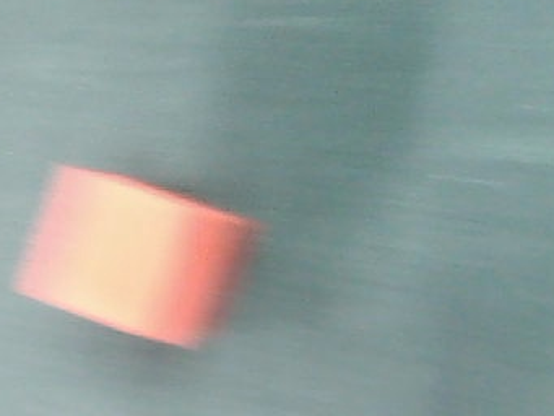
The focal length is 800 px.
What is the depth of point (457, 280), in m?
0.223
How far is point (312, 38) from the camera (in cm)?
22.3
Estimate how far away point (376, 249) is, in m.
0.225
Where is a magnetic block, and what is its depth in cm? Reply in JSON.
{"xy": [145, 260], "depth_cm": 19.4}
